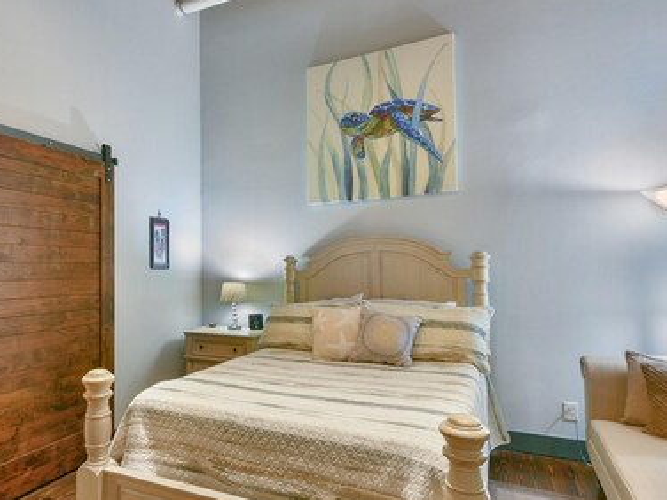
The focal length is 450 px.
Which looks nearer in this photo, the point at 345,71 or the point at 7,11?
the point at 7,11

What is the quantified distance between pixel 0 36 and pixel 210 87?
2.02m

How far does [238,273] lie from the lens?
157 inches

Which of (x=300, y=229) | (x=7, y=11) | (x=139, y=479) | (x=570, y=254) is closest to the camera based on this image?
(x=139, y=479)

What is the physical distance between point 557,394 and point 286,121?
291 cm

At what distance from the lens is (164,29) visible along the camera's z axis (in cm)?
370

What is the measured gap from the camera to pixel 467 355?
8.88ft

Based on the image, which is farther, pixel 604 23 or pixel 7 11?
pixel 604 23

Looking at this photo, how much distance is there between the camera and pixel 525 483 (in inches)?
109

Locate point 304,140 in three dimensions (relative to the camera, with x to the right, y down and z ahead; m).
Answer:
(-0.29, -0.93, 3.84)

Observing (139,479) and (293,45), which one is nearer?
(139,479)

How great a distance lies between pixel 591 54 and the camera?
3.24 m

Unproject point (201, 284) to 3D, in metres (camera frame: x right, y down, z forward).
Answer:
(-1.29, 0.34, 4.12)

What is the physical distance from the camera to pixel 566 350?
3.19 meters

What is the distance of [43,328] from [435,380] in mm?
2234

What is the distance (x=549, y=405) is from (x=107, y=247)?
319 centimetres

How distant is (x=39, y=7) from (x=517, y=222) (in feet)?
11.1

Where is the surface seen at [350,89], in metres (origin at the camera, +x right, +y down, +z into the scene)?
(0.10, -1.29, 3.69)

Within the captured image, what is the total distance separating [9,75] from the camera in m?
2.33

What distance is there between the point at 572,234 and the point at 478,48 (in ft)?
4.86

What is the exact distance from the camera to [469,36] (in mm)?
3486

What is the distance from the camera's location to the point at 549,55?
10.9ft

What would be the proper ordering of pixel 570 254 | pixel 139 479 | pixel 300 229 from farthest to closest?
pixel 300 229 > pixel 570 254 > pixel 139 479
